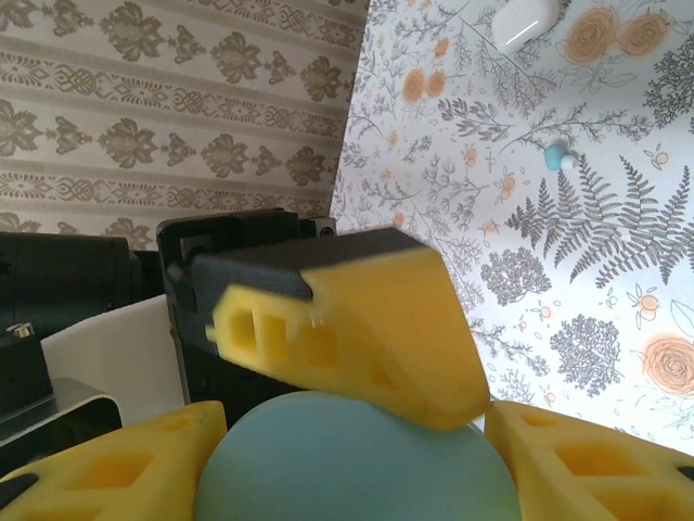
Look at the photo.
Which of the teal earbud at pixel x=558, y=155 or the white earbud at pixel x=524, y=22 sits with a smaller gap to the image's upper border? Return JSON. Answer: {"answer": "the white earbud"}
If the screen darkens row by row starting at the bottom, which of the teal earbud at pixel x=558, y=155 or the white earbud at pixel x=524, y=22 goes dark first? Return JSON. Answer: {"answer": "the teal earbud"}
